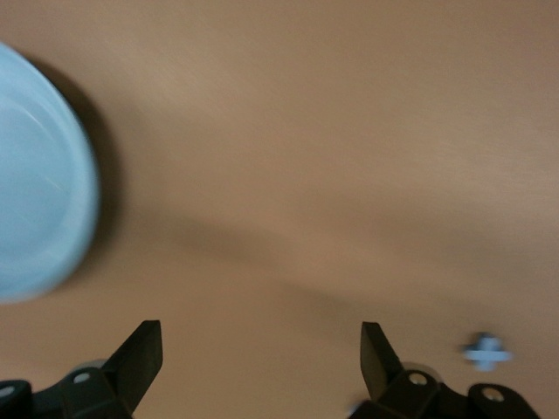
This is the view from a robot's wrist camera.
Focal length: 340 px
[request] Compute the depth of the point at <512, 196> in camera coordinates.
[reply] 24.3 cm
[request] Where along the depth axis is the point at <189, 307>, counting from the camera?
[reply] 28.1 cm
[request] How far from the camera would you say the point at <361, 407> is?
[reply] 8.5 cm
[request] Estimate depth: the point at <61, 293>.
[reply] 28.8 cm
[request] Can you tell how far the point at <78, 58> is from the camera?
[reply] 24.8 cm
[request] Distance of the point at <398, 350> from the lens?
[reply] 27.5 cm
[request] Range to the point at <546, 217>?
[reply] 24.4 cm
